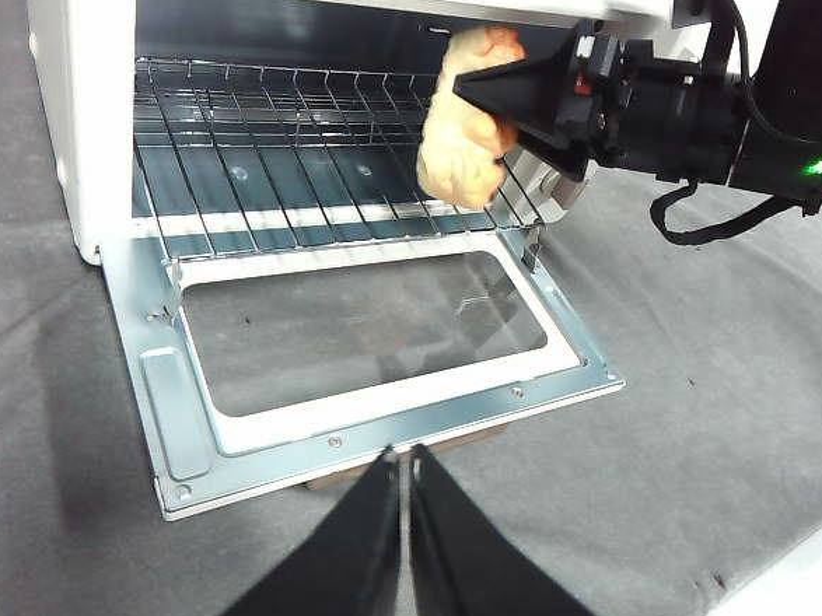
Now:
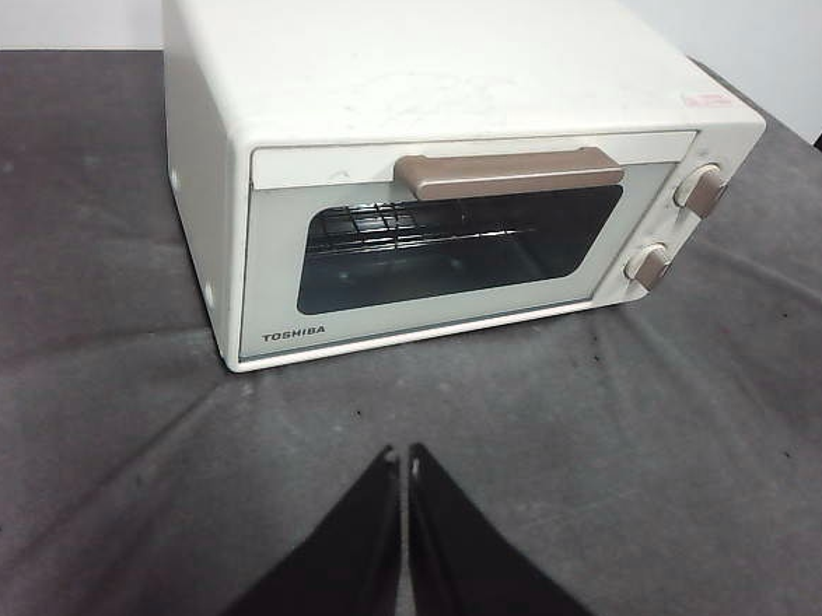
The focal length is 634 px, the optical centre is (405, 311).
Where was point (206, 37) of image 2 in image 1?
out of view
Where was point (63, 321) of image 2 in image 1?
out of view
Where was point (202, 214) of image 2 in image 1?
[56, 74]
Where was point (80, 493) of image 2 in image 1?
out of view
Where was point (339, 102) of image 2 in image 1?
out of view
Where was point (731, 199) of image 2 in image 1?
hidden
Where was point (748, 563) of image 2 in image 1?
[647, 484]
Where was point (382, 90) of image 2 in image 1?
out of view
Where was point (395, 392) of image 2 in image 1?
[290, 302]
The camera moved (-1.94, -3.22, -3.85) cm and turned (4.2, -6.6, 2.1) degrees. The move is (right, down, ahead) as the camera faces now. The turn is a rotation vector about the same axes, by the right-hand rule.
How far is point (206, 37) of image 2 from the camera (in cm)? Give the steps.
In image 1: out of view, so can't triangulate
Depth by eye: about 34.0 cm
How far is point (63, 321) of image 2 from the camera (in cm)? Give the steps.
In image 1: out of view, so can't triangulate
Depth by eye: about 44.2 cm
